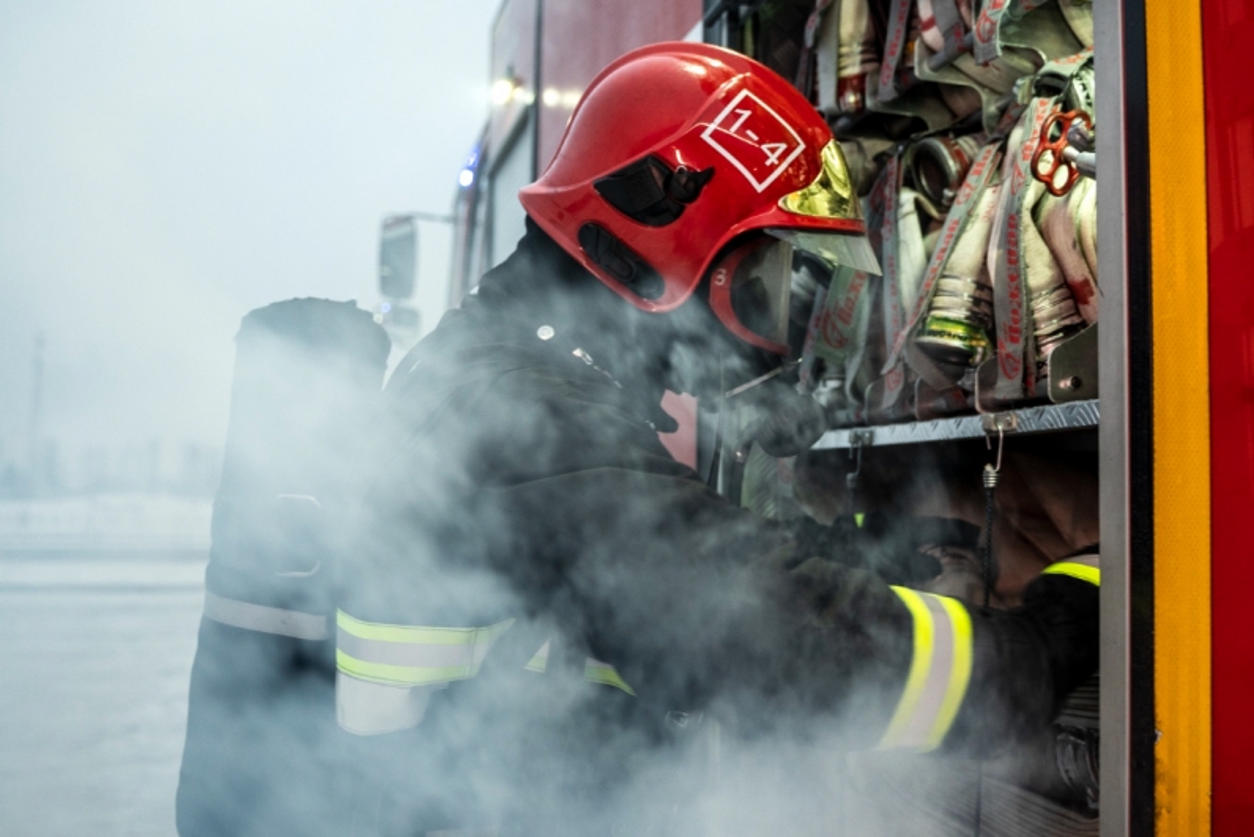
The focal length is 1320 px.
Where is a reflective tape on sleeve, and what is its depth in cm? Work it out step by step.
Location: (413, 651)
Edge pixels: (339, 651), (489, 650)
Span in the image = sqrt((489 - 339)^2 + (651 - 650)^2) = 150 px
True span ≈ 13.1 cm
Distance from the camera = focal length * true span / span in the image = 1320 * 13.1 / 150 = 115.3 cm
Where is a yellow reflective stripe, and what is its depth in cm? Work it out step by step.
Location: (421, 632)
Edge pixels: (339, 628), (509, 628)
Span in the image = 509 - 339 = 170 px
True span ≈ 14.9 cm
Distance from the camera = focal length * true span / span in the image = 1320 * 14.9 / 170 = 115.7 cm
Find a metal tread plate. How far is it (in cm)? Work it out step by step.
Location: (964, 427)
Edge pixels: (813, 446), (1097, 412)
Span in the image = sqrt((1097 - 813)^2 + (446 - 412)^2) = 286 px
True span ≈ 31.4 cm
Distance from the camera = focal length * true span / span in the image = 1320 * 31.4 / 286 = 144.9 cm
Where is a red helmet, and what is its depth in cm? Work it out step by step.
Location: (697, 183)
Edge pixels: (561, 145), (864, 234)
Span in the image = sqrt((864 - 561)^2 + (234 - 145)^2) = 316 px
True span ≈ 34.2 cm
Distance from the camera = focal length * true span / span in the image = 1320 * 34.2 / 316 = 142.9 cm
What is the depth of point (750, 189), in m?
1.416
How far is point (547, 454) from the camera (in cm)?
111.3
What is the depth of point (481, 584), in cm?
114.7
